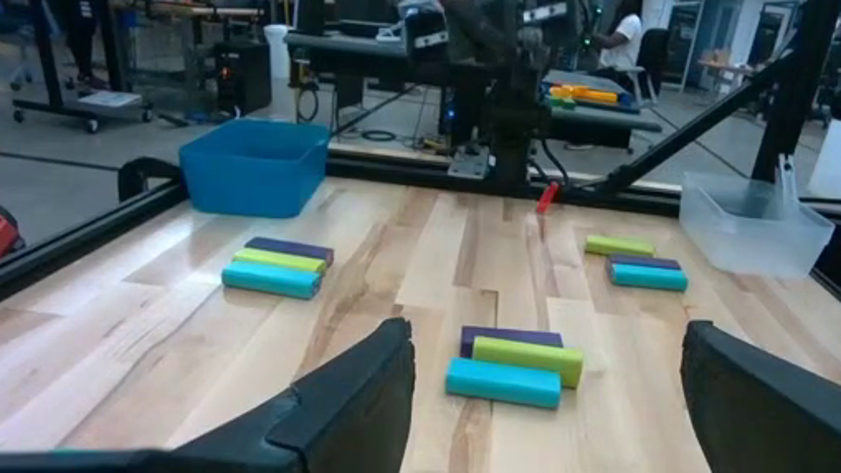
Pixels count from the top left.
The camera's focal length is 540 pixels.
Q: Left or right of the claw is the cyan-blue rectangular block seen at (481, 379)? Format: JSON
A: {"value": "left"}
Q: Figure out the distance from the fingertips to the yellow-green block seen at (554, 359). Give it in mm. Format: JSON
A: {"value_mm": 266}
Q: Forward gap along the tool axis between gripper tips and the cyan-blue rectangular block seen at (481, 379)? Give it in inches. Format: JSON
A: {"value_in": 7.9}
